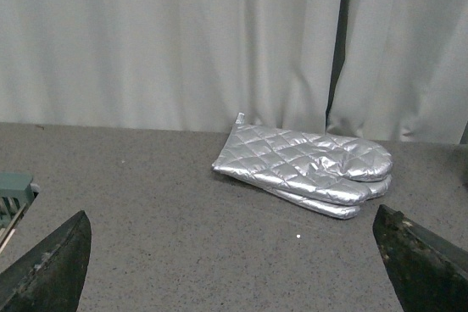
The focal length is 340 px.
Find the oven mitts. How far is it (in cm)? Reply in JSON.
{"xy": [308, 172], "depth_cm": 49.4}
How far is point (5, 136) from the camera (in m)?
0.62
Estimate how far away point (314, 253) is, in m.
0.42
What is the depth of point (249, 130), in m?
0.58
